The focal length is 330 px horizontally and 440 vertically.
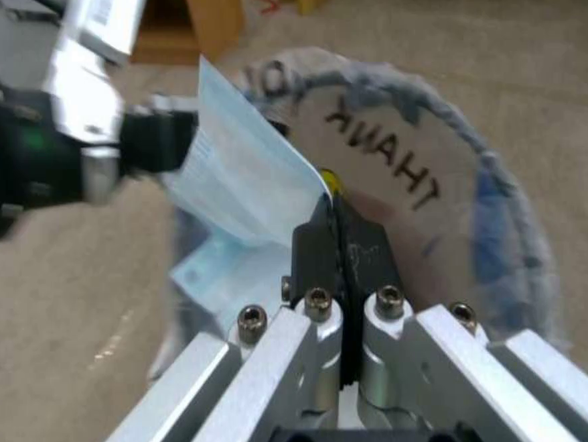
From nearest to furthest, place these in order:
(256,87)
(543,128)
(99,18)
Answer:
(99,18) < (256,87) < (543,128)

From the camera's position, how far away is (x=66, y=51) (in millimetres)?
188

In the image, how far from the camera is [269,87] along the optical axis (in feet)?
0.875

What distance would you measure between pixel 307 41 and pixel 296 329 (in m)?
1.256

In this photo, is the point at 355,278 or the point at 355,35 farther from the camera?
the point at 355,35

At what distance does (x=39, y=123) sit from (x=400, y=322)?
194 millimetres

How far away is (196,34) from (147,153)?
1074 millimetres

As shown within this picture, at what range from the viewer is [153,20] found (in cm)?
136.5

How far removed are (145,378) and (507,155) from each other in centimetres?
82.4

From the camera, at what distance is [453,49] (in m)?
1.041

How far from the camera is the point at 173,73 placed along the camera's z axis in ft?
4.015

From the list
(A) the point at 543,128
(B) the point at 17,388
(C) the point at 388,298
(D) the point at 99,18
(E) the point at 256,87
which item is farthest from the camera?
(A) the point at 543,128

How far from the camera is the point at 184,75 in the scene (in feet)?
3.920

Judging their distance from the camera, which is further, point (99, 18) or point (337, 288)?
point (99, 18)

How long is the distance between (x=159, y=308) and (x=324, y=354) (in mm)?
649

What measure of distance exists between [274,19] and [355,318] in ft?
4.791

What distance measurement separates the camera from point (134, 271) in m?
0.734

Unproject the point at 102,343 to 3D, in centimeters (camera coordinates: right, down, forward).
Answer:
(-37.0, 17.7, 64.2)

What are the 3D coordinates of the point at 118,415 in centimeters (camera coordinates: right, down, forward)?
(-29.1, 24.2, 55.0)

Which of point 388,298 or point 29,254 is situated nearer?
point 388,298

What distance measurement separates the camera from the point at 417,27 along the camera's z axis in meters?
1.156

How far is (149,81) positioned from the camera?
1.220 m

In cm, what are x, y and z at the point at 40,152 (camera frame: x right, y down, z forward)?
(-13.3, -2.7, 17.5)
